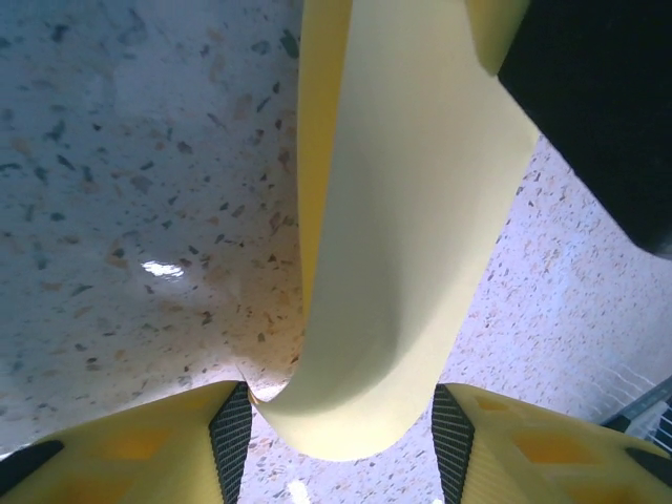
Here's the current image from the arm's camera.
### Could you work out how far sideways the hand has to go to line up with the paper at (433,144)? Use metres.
Right 0.019 metres.

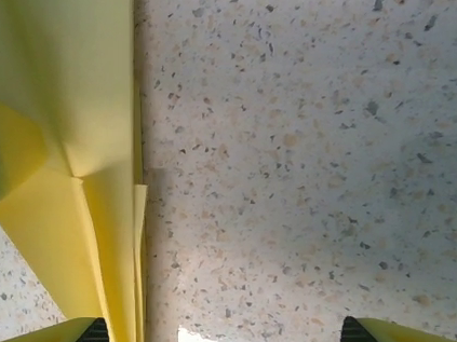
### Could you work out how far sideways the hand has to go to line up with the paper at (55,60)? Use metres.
Left 0.072 metres.

